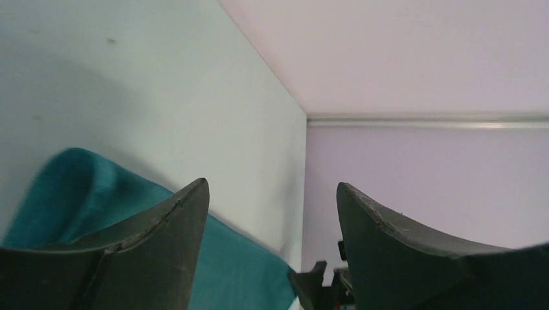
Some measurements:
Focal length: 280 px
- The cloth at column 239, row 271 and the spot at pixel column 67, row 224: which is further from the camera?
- the cloth at column 239, row 271
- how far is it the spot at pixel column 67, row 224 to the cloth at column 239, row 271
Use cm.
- 21.6 cm
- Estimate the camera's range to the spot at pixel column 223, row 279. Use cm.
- 26.6 cm
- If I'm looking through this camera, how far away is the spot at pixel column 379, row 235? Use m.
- 0.090 m
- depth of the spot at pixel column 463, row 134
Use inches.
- 26.3 in
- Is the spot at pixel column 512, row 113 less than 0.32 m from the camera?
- no
